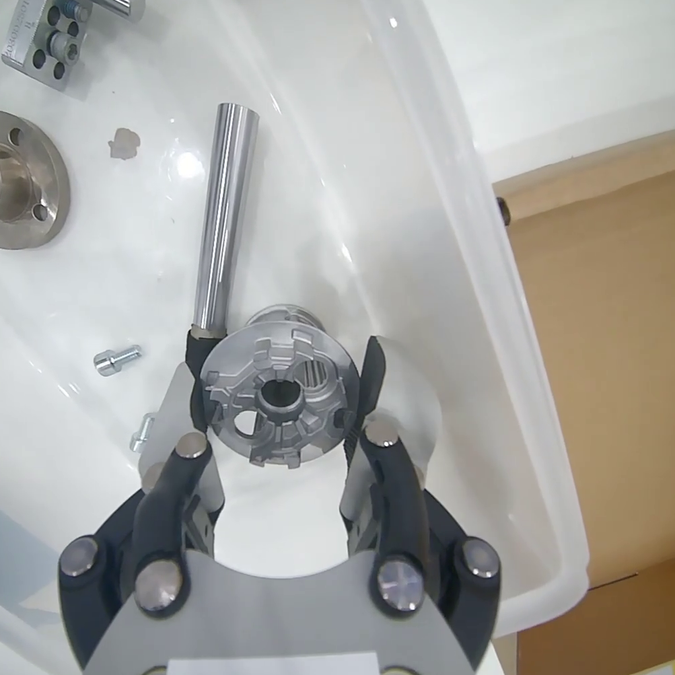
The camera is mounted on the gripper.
Prompt: From the camera's view, to reach the toothed metal hub at (278, 390), which way must the drilled block at (46, 41) travel horizontally?
Response: right

Prompt: which way must the round flange at (3, 189) travel sideways to end up centred in the photo?
Response: right

Prompt: The drilled block at (46, 41) is fixed in place; which horizontal direction should the polished rod at (224, 215) be shifted to reach it?
Response: left

Prompt: If the polished rod at (224, 215) were slid to the drilled block at (46, 41), which way would it move in the image, down or up?
Response: up

